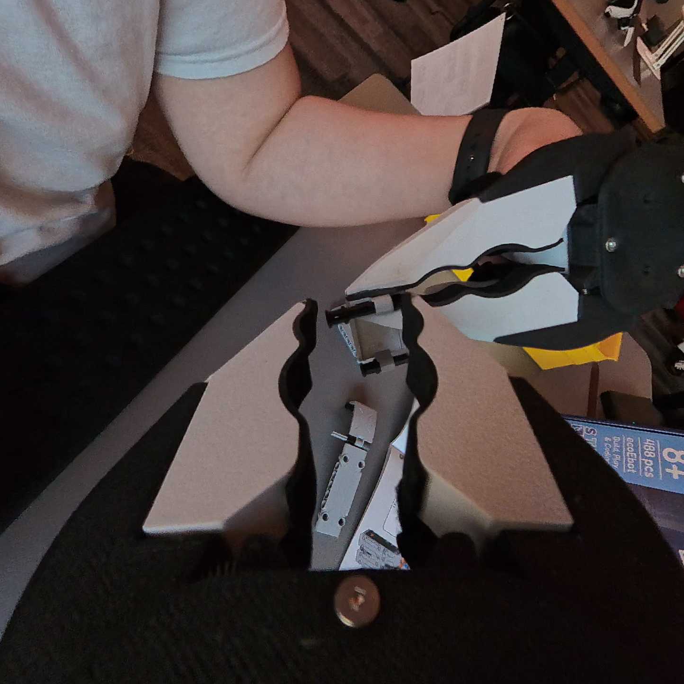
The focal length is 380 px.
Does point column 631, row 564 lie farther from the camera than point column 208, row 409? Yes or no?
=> No.
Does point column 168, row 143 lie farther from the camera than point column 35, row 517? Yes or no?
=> Yes.
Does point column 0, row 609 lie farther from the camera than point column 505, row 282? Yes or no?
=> Yes.
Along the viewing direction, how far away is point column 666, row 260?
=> Around 0.161 metres.
